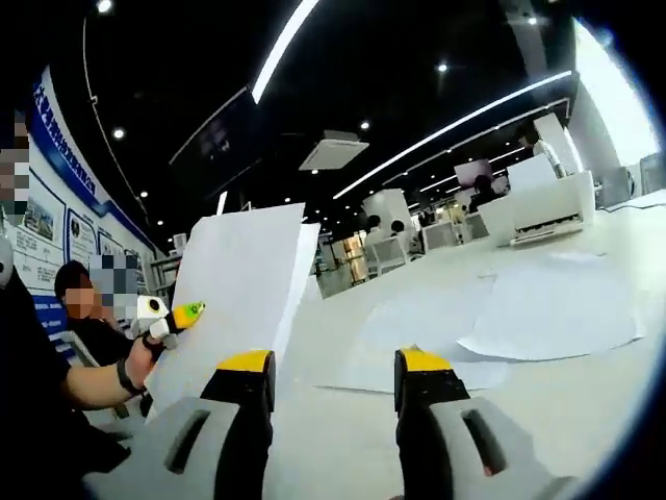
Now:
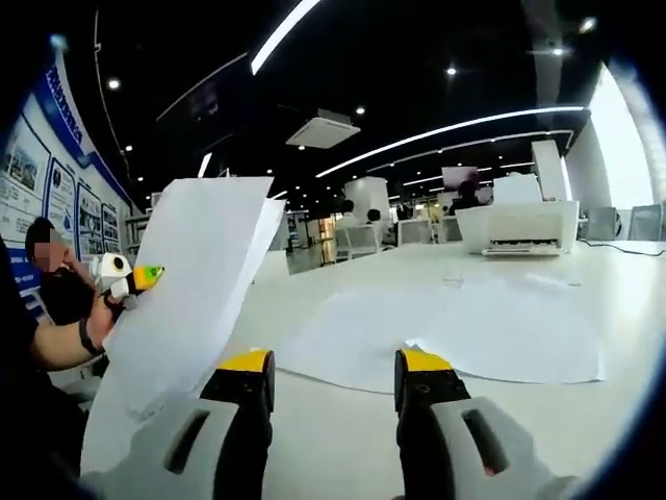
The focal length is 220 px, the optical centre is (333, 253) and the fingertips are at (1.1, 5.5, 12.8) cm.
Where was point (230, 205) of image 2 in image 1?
[265, 235]
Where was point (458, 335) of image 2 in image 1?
[503, 325]
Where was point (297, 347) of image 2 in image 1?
[350, 365]
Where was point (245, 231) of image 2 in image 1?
[285, 258]
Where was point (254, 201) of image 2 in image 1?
[290, 228]
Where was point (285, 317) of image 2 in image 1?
[332, 338]
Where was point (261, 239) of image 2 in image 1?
[303, 262]
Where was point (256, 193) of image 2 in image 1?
[291, 220]
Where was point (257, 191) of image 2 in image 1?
[291, 217]
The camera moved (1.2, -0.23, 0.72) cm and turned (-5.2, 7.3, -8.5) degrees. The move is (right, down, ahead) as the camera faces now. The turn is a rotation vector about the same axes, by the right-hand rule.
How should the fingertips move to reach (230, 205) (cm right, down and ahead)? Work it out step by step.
Match in image 1: (265, 235)
Lens distortion: small
Corrected for the turn = (265, 235) rotated by (5.2, -7.3, 8.5) degrees = (237, 201)
Parallax in x = 237 - 230 = 7 px, too small to triangulate
Depth by eye ≈ 23.1 cm
Right of the camera ≈ -11.9 cm
Down from the camera ≈ -5.5 cm
Offset = (right, down, depth) - fingertips = (-11.9, -5.5, 23.1) - (1.1, 5.5, 12.8) = (-13.0, -11.0, 10.3) cm
Between the fingers? no
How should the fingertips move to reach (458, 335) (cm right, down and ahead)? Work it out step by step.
Match in image 1: (503, 325)
Lens distortion: too large to triangulate
Depth by eye ≈ 18.7 cm
Right of the camera ≈ 12.8 cm
Down from the camera ≈ 8.4 cm
Offset = (right, down, depth) - fingertips = (12.8, 8.4, 18.7) - (1.1, 5.5, 12.8) = (11.7, 2.9, 5.9) cm
Between the fingers? no
